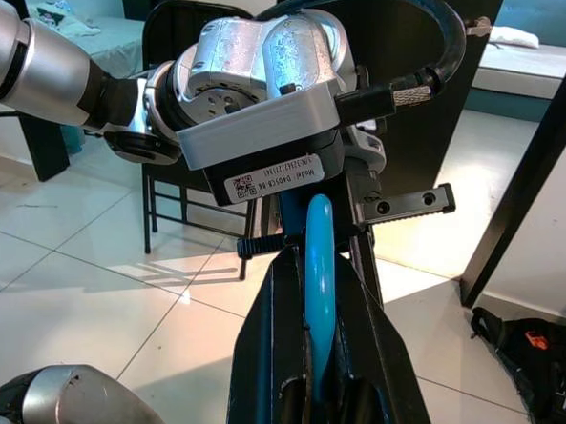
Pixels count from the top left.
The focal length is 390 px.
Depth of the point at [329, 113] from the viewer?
4.4 inches
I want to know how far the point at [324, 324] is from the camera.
2.7 inches
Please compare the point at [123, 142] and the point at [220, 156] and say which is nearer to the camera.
The point at [220, 156]
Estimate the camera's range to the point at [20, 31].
10.1 inches
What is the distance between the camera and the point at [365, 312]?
3.0 inches
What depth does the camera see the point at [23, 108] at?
10.7 inches
